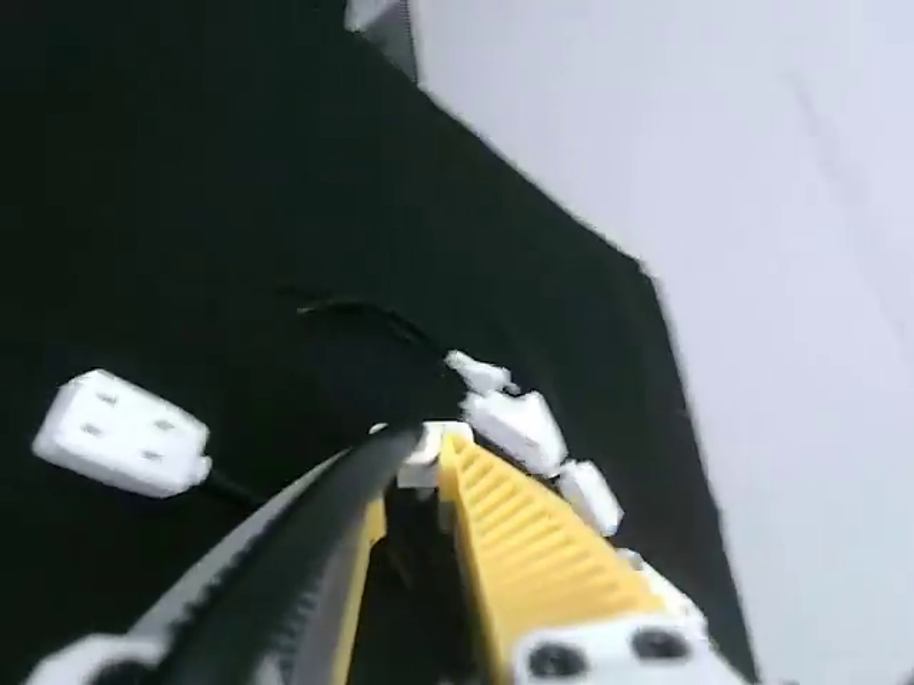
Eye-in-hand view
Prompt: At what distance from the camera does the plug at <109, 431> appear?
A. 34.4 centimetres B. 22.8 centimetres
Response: B

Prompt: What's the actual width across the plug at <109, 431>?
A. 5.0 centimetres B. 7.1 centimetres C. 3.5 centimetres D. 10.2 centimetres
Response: C

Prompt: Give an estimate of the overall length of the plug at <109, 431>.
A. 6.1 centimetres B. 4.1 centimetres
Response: A

